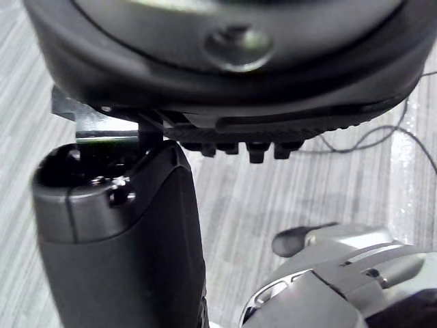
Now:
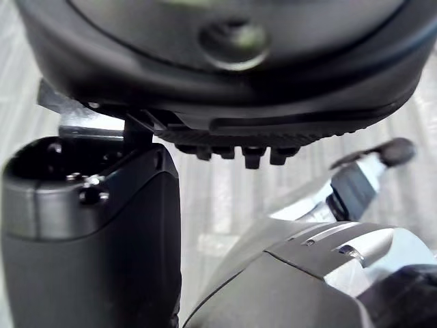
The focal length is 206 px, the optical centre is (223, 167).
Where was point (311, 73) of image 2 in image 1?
on the gripper
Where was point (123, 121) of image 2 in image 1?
moved
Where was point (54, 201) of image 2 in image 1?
moved
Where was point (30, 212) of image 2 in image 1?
moved
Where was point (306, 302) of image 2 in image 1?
out of view
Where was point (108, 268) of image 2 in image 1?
on the gripper
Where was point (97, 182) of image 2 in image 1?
moved
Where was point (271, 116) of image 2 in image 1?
on the gripper
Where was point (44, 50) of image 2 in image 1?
on the gripper
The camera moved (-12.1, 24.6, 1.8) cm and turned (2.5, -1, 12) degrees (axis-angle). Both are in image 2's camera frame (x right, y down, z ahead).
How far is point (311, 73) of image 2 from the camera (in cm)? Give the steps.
In image 1: it moves with the camera, so can't triangulate
Estimated depth ~ 4.3 cm
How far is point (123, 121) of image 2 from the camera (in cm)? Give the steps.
In image 1: it moved, so can't triangulate
Estimated depth ~ 5.5 cm
